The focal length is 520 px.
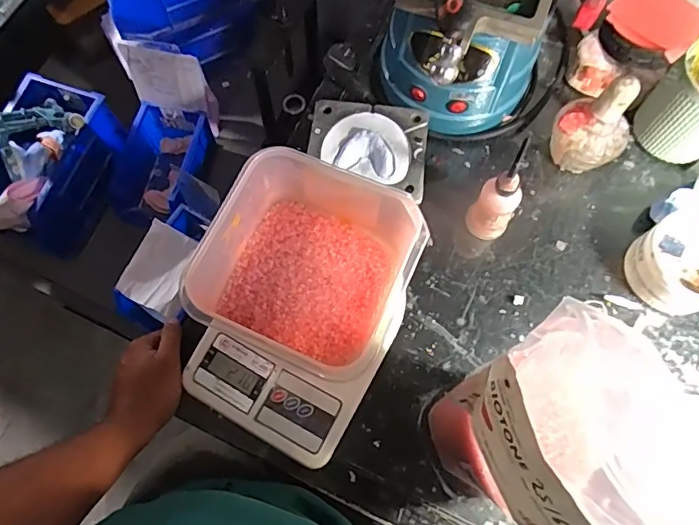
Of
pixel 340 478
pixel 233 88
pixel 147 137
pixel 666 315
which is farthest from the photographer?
pixel 233 88

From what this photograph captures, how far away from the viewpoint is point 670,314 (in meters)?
0.558

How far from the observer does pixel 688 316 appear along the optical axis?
557 mm

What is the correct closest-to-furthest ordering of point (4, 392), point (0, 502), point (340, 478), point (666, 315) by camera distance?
1. point (0, 502)
2. point (340, 478)
3. point (666, 315)
4. point (4, 392)

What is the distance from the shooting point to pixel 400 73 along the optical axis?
1.888 ft

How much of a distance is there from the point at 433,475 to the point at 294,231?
0.270 meters

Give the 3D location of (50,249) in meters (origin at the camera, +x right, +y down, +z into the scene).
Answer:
(-0.459, -0.020, 0.763)

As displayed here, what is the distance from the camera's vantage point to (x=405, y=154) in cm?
57.0

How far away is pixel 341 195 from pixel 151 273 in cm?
32.3

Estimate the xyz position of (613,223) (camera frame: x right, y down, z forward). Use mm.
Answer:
(295, -44, 607)

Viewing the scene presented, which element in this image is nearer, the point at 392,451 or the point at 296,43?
the point at 392,451

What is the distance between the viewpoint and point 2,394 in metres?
1.217

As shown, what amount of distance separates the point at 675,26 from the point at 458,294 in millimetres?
315

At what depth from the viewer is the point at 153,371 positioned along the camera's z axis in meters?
0.491

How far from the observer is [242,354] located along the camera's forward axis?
0.508 m

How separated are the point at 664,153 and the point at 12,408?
1.429 meters

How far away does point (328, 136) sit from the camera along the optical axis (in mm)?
574

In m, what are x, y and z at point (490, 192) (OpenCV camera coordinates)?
(0.138, -0.069, 0.522)

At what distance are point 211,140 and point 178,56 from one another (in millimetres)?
158

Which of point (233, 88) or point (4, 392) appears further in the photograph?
point (4, 392)

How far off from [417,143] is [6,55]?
0.665 m

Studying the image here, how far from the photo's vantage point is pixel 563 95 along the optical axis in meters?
0.662

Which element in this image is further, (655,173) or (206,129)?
(206,129)
